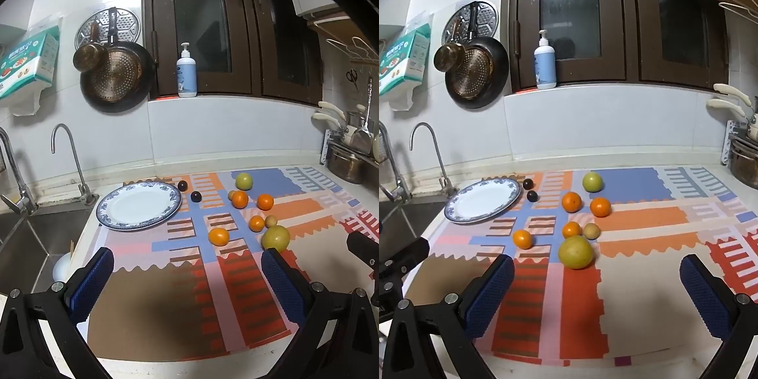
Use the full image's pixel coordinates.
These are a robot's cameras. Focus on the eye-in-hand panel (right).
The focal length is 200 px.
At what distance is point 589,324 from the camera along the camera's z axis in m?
0.199

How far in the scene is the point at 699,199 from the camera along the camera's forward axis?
39.2cm

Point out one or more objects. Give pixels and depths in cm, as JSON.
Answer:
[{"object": "small yellowish fruit", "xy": [591, 230], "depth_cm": 32.4}, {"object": "large green fruit", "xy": [575, 251], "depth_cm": 26.3}, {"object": "blue-rimmed plate", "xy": [454, 211], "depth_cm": 45.4}, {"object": "patterned mat", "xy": [646, 219], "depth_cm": 36.3}, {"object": "pump bottle", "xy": [545, 62], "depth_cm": 48.0}, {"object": "pot", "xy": [754, 170], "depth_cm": 38.0}]

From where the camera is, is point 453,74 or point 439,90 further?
point 439,90

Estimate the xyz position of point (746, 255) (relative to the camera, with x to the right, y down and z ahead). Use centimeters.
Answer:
(29.6, 11.2, 22.6)

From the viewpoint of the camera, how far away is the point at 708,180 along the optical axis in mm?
459

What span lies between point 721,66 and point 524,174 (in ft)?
2.569

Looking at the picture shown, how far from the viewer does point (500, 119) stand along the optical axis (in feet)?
1.845

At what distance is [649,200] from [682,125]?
303mm

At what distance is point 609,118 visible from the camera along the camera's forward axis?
0.544 meters

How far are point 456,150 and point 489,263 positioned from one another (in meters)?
0.480

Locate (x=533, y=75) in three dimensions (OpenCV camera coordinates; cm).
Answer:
(-11.9, -35.4, 55.4)

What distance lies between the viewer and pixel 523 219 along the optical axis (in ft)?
1.339

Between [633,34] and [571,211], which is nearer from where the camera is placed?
[571,211]

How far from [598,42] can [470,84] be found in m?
0.399

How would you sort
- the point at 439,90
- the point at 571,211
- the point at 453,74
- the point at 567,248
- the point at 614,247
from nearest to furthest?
the point at 567,248 < the point at 614,247 < the point at 571,211 < the point at 453,74 < the point at 439,90

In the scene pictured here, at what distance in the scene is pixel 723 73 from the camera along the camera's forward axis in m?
0.466

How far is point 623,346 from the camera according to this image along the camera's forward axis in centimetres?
16.6
